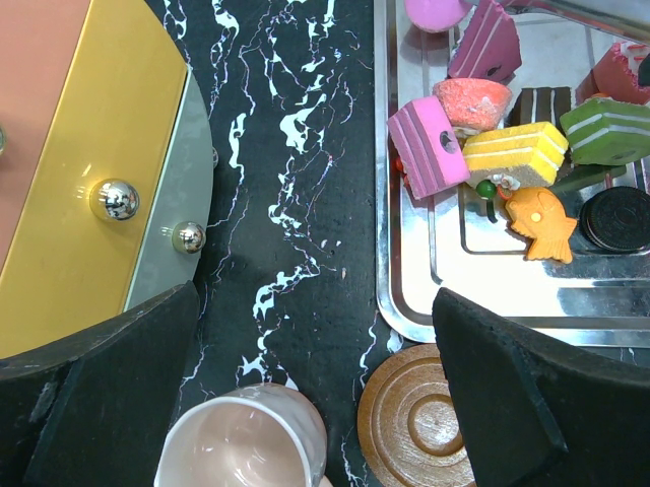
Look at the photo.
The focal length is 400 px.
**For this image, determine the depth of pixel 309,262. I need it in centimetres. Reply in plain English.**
The estimated depth of pixel 309,262 from the camera is 31.8 cm.

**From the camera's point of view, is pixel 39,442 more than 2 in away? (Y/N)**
Y

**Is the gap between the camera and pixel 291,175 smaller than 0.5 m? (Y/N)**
Y

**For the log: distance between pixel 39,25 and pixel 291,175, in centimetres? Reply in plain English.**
The distance of pixel 39,25 from pixel 291,175 is about 20.1 cm.

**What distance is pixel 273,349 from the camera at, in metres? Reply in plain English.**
Seen from the camera, pixel 273,349 lies at a depth of 0.308 m.

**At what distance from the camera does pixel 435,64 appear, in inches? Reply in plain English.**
The depth of pixel 435,64 is 13.1 in.

